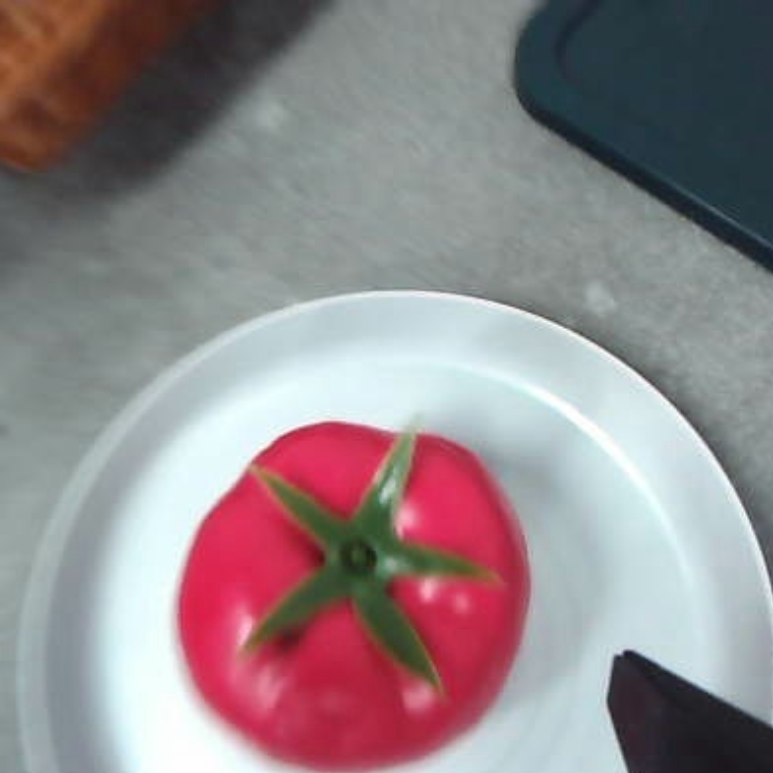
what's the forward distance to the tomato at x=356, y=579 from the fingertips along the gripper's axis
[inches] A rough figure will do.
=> Estimated 2 inches.
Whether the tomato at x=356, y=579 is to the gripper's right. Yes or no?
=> yes
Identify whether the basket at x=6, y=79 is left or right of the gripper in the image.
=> Left.
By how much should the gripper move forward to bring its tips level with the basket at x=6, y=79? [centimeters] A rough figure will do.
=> Close to 17 centimeters.
